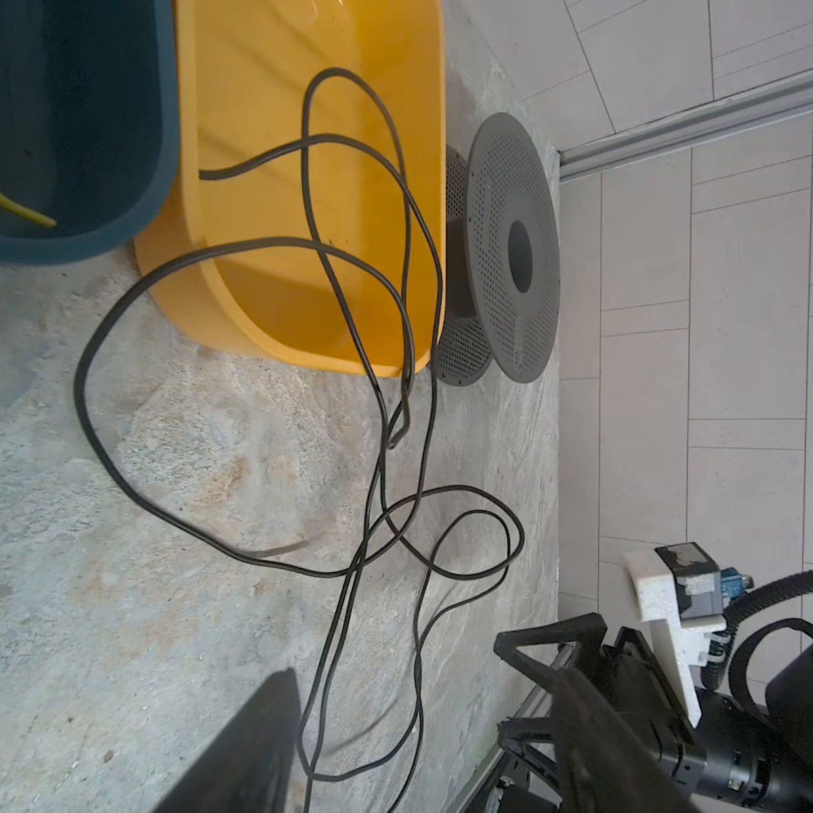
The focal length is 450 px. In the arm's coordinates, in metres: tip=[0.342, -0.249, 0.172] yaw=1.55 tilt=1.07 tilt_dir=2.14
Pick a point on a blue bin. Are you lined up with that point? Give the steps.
Blue bin: pixel (38, 94)
Where the gripper would land if lowered vertically: (80, 581)
Offset right in the picture ≈ -0.022 m
Offset up in the picture ≈ 0.170 m
Picture right, in the arm's axes = (cos(yaw), sin(yaw)) = (cos(1.55), sin(1.55)) = (0.021, 1.000)
Picture up, in the arm's axes = (-sin(yaw), cos(yaw)) = (-1.000, 0.021)
Move = offset right · picture right + offset up · picture up = -0.022 · (0.021, 1.000) + 0.170 · (-1.000, 0.021) = (-0.170, -0.018) m
Target = tip + move = (0.342, -0.249) + (-0.170, -0.018) = (0.172, -0.267) m
Distance to move = √((-0.170)² + (-0.018)²) = 0.171 m
Lined up (within 0.02 m)? 0.171 ≥ 0.02, so no
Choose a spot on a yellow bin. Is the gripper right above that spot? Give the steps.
Yellow bin: pixel (233, 69)
Where the gripper would land if lowered vertically: (80, 581)
Offset right in the picture ≈ 0.053 m
Offset up in the picture ≈ 0.228 m
Picture right, in the arm's axes = (cos(yaw), sin(yaw)) = (cos(1.55), sin(1.55)) = (0.021, 1.000)
Picture up, in the arm's axes = (-sin(yaw), cos(yaw)) = (-1.000, 0.021)
Move = offset right · picture right + offset up · picture up = 0.053 · (0.021, 1.000) + 0.228 · (-1.000, 0.021) = (-0.227, 0.058) m
Target = tip + move = (0.342, -0.249) + (-0.227, 0.058) = (0.115, -0.191) m
Distance to move = √((-0.227)² + 0.058²) = 0.234 m
Lined up (within 0.02 m)? 0.234 ≥ 0.02, so no
